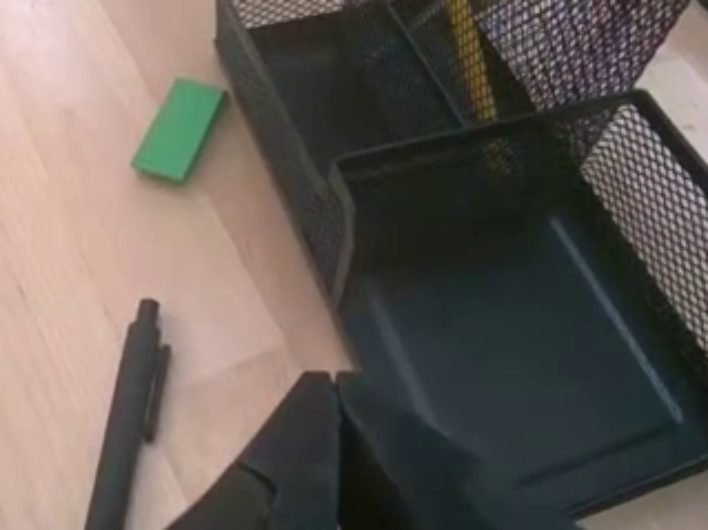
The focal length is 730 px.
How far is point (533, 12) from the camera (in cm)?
19.7
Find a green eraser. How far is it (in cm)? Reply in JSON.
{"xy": [172, 143], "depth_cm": 25.4}
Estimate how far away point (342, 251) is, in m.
0.205
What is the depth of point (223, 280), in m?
0.235
